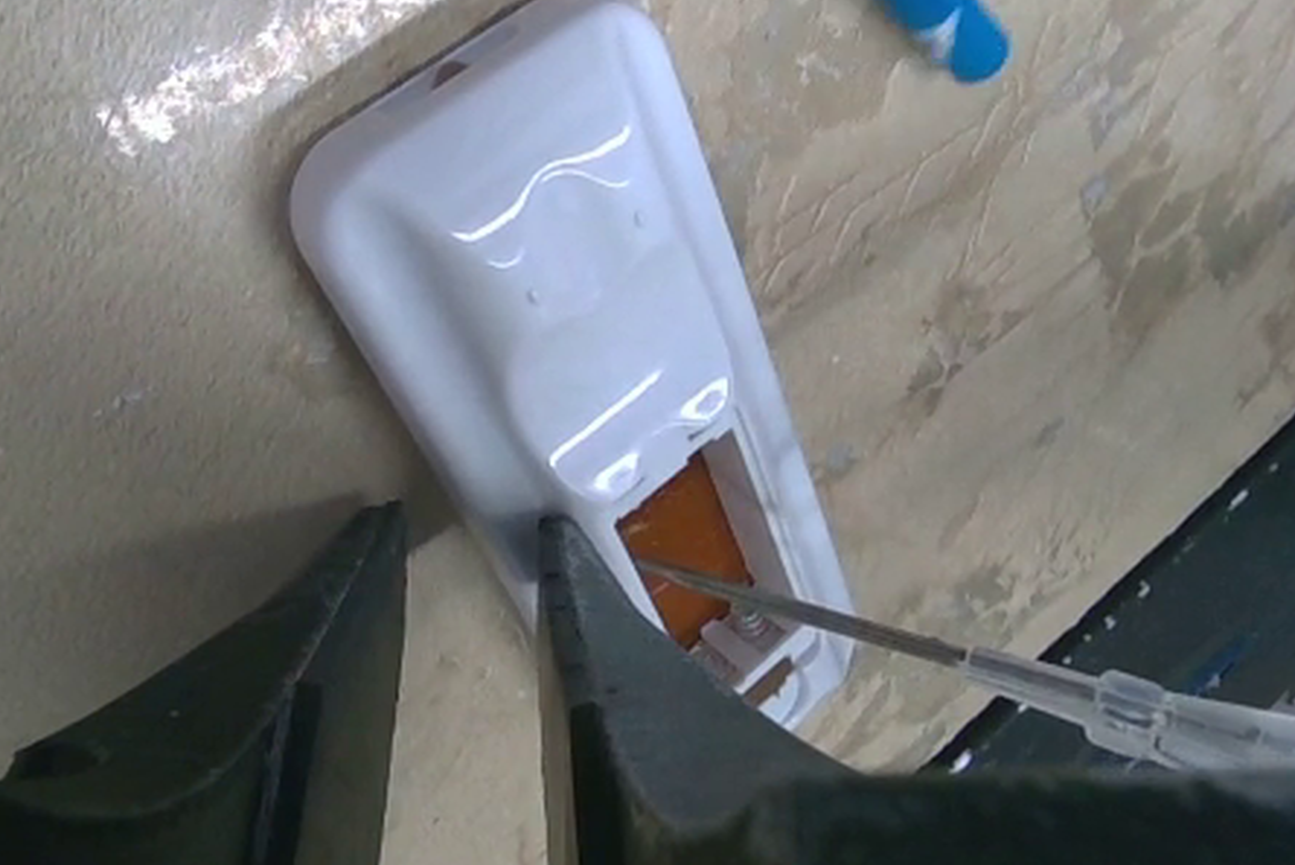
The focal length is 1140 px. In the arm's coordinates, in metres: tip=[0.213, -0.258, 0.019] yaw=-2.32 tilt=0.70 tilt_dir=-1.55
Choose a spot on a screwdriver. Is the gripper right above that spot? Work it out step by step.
Screwdriver: pixel (1130, 715)
Spot straight below the gripper: (468, 534)
Error right in the picture ≈ 0.063 m
Error up in the picture ≈ -0.016 m
Picture right, in the arm's axes = (cos(yaw), sin(yaw)) = (cos(-2.32), sin(-2.32)) = (-0.681, -0.732)
Picture up, in the arm's axes = (-sin(yaw), cos(yaw)) = (0.732, -0.681)
Move = error right × picture right + error up × picture up = 0.063 × (-0.681, -0.732) + (-0.016) × (0.732, -0.681) = (-0.055, -0.035) m
Goal = tip + move = (0.213, -0.258) + (-0.055, -0.035) = (0.158, -0.293) m
Length of the move = √((-0.055)² + (-0.035)²) = 0.065 m
Lined up (within 0.02 m)? 0.065 ≥ 0.02, so no
